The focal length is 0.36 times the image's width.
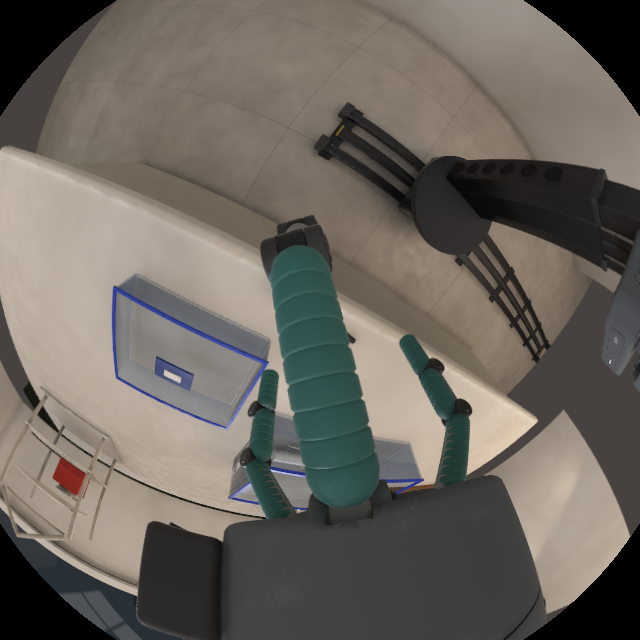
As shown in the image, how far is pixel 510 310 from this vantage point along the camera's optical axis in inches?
53.35

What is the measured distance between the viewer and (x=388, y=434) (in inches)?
22.31

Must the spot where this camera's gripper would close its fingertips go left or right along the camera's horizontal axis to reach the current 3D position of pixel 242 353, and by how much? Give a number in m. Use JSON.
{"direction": "left", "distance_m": 0.114}

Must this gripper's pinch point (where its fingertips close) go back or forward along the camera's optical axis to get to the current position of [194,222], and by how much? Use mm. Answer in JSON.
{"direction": "forward", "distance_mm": 95}

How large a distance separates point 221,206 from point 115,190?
54.5 cm

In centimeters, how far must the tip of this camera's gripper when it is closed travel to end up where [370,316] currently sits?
20.7

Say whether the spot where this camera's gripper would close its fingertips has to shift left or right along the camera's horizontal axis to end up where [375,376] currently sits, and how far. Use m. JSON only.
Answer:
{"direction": "right", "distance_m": 0.102}

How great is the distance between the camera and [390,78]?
0.602m

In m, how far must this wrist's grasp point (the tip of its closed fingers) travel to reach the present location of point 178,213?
0.283

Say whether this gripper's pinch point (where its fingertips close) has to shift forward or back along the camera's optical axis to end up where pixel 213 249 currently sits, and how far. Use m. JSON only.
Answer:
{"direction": "forward", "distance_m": 0.105}

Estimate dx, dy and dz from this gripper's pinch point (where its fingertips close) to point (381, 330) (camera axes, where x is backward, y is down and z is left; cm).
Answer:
(-19.9, 1.4, -9.7)

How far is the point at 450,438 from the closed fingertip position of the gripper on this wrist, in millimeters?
117

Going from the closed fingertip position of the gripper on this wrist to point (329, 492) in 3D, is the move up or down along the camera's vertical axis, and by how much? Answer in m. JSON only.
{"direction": "down", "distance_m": 0.028}

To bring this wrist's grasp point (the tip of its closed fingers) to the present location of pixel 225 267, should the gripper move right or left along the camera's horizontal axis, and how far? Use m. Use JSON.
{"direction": "left", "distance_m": 0.140}

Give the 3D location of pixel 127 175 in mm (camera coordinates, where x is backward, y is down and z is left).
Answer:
(-472, -498, 663)

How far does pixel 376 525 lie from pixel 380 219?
1137 mm

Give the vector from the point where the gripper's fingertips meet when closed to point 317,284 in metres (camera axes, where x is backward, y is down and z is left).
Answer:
(0.126, -0.012, 0.007)

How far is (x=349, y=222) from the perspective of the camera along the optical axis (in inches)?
39.44

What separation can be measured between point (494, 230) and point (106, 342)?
1.777 m

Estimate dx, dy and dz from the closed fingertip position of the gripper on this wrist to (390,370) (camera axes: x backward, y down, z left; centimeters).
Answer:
(-25.0, 9.5, -13.1)
